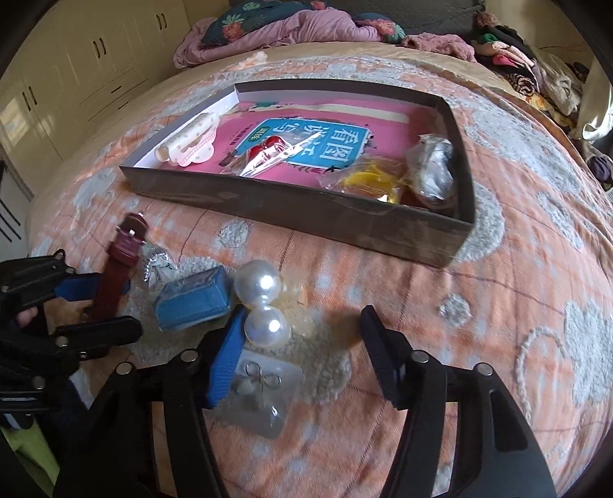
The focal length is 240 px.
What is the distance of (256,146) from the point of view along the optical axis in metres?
0.175

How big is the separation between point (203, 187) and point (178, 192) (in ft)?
0.127

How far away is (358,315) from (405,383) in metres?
0.057

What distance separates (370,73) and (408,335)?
20.11 inches

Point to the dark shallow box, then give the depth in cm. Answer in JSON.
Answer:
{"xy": [345, 218], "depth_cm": 12.4}

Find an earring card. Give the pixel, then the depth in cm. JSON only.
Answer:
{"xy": [257, 398], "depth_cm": 9.2}

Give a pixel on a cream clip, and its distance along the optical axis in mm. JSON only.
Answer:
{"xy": [192, 142], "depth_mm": 196}

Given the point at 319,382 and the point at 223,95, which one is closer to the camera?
the point at 319,382

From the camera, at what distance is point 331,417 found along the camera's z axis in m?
0.093

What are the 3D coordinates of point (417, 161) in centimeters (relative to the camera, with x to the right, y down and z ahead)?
(7.6, -6.1, 13.8)

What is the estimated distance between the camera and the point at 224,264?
0.482 feet

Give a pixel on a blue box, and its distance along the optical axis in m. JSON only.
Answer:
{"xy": [194, 303], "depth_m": 0.106}

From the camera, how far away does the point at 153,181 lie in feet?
0.561

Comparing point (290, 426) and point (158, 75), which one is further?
point (158, 75)

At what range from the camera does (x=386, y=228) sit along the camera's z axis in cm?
11.9

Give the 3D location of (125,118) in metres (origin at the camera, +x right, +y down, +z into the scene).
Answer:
(-0.657, -0.488, 0.569)

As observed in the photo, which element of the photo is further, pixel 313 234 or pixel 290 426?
pixel 313 234

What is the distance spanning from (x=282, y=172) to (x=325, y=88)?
0.578 ft

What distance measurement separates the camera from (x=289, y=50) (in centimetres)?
77.8

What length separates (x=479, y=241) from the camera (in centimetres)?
12.7

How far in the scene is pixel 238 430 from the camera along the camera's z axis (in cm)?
9.2
